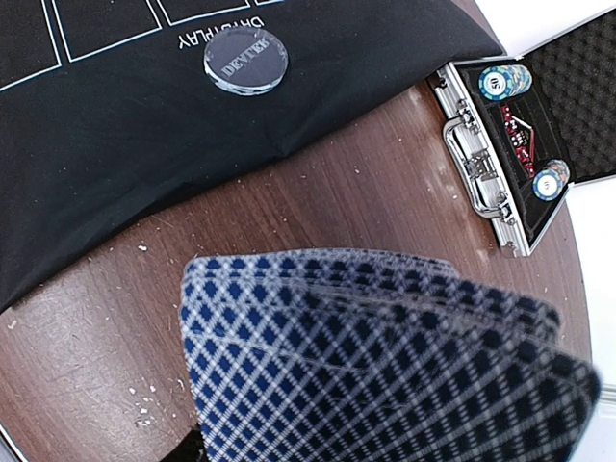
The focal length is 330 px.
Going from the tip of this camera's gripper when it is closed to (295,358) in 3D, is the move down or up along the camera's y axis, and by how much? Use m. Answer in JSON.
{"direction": "up", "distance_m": 0.035}

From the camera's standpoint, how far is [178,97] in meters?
0.188

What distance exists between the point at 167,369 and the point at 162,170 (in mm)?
118

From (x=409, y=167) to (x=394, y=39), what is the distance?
0.114m

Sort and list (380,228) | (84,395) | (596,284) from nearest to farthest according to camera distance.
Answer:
(84,395)
(380,228)
(596,284)

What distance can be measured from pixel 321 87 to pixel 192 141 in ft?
0.329

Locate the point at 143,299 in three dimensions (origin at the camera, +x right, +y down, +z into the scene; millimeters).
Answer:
(-99, 42, 172)

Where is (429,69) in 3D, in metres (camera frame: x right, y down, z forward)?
(0.098, -0.133, 0.241)

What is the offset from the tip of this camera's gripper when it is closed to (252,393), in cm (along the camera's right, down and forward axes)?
(-1.2, -2.7, -4.2)

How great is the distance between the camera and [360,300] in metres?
0.044

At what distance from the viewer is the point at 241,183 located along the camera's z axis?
0.677ft

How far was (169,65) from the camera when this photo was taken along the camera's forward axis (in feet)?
0.618

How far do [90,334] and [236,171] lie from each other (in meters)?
0.133

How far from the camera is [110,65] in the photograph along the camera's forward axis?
0.169 meters

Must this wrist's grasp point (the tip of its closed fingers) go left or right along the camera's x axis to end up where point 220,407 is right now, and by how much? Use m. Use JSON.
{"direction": "left", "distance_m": 0.018}

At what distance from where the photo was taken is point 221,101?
0.198 metres

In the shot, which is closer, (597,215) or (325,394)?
(325,394)

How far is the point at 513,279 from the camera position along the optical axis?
0.324m

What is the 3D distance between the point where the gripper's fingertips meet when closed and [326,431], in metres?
0.047

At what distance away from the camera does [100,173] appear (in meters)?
0.159

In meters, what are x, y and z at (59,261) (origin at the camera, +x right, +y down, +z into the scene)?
(-0.138, 0.018, 0.140)

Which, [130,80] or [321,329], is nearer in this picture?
[321,329]

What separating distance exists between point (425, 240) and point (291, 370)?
24.2 centimetres

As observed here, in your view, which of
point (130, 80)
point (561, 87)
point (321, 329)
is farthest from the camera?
point (561, 87)

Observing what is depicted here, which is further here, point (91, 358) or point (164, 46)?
point (164, 46)

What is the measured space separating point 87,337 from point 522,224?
0.364m

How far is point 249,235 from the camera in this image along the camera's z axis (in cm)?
20.5
